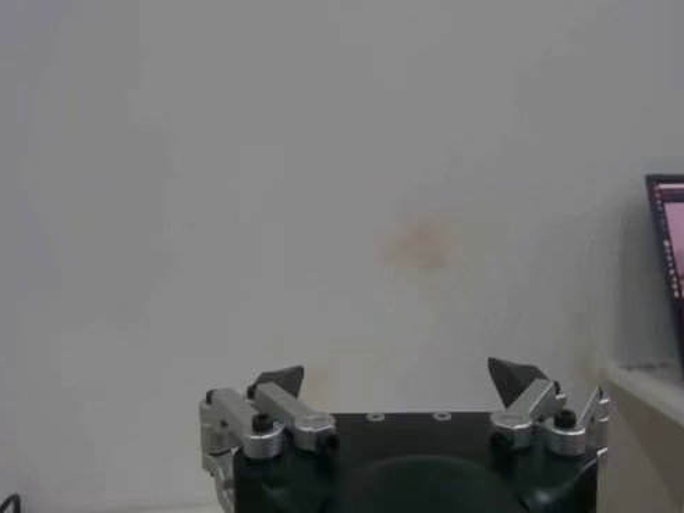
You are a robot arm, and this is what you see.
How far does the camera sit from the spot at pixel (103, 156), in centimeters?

55.1cm

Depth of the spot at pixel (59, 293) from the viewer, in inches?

22.1in

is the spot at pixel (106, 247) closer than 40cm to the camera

Nope

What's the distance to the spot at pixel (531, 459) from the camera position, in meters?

0.140m

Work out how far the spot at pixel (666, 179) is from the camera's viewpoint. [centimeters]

53.6cm

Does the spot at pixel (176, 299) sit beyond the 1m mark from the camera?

Nope

